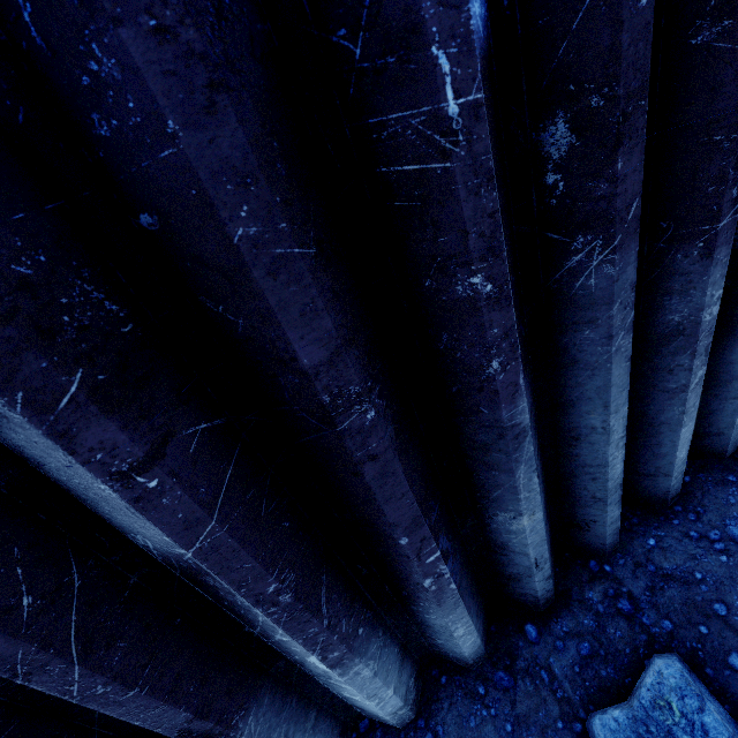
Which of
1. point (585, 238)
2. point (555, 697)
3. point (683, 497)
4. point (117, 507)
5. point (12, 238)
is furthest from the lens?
point (683, 497)

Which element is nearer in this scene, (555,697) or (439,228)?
(439,228)

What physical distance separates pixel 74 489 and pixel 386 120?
112 cm

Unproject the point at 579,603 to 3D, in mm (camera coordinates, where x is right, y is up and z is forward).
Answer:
(1194, -1331, 2094)

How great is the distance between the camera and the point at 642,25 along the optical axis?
0.86 metres

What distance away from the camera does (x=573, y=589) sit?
7.05ft

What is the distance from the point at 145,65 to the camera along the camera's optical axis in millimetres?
561

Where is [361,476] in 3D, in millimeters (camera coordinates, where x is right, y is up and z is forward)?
(-23, -328, 1123)

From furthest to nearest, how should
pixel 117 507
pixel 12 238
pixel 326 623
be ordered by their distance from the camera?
pixel 326 623 → pixel 117 507 → pixel 12 238

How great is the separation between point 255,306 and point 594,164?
99 centimetres

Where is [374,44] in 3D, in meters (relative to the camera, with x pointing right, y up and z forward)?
(0.01, 0.64, 0.73)

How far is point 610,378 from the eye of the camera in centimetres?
143

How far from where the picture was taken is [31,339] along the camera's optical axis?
25.5 inches

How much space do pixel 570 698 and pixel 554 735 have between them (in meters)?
0.18

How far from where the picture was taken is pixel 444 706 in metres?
2.01

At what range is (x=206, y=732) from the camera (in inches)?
52.1

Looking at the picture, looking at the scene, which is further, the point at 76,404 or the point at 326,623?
the point at 326,623

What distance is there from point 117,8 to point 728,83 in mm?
1552

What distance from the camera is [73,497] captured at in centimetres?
93

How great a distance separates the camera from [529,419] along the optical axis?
135cm

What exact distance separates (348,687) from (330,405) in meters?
1.49

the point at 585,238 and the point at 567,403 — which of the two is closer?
the point at 585,238

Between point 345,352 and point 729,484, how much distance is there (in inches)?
106
